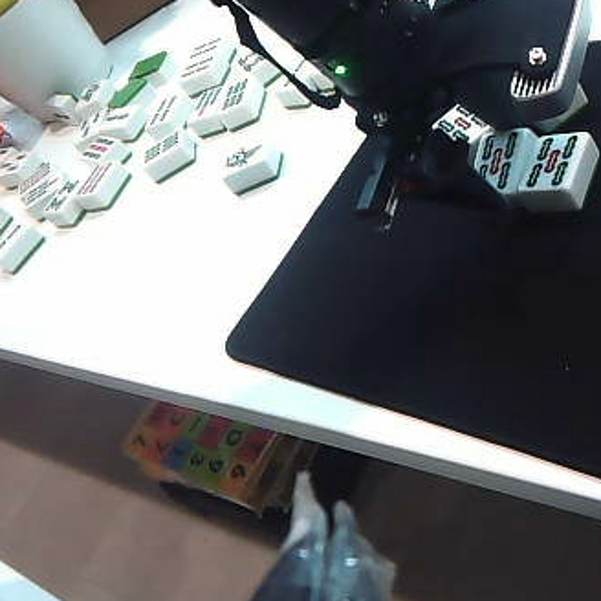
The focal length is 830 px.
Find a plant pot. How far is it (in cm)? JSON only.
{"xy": [41, 52], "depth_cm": 96.1}
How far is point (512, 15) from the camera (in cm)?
37.9
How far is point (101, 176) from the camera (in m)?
0.787
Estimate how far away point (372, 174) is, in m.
0.417
